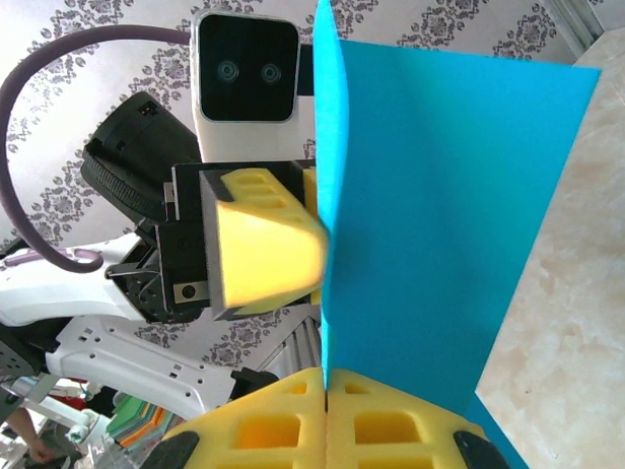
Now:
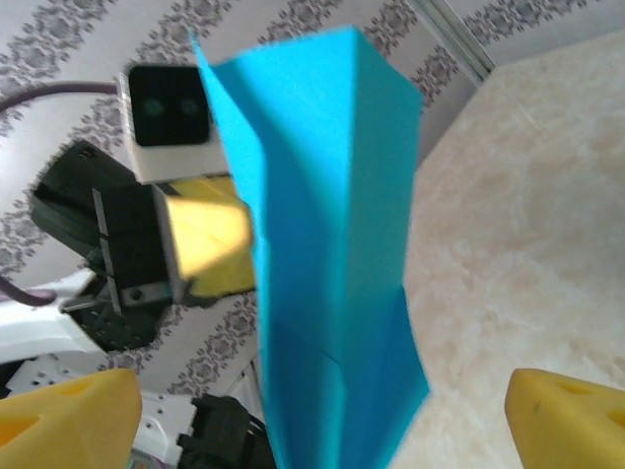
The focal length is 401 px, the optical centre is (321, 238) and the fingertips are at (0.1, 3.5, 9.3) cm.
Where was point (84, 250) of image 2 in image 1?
[135, 217]
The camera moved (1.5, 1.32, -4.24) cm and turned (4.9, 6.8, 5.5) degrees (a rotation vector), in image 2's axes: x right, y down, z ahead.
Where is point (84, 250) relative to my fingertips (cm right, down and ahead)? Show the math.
Match in image 1: (135, 217)
Lens distortion: small
With the camera's turn undone = (135, 217) rotated by (-4.9, -6.8, -5.5) degrees = (74, 273)
Disparity in y = 273 - 250 = 23 px
Pixels from centre = 273 - 238 = 35 px
Depth = (focal length × move down - pixels from centre × move ahead) / disparity = (401 × 1.32 - 35 × (-4.24)) / 23 = (529.32 - (-148.4)) / 23 = 677.72 / 23 = 29.5 cm
Right of the camera ≈ -17.7 cm
Down from the camera ≈ 0.8 cm
From the fingertips = (right, down, depth) - fingertips = (-17.7, 0.8, 29.5) - (0.1, 3.5, 9.3) = (-17.8, -2.7, 20.2) cm
Between the fingers? no
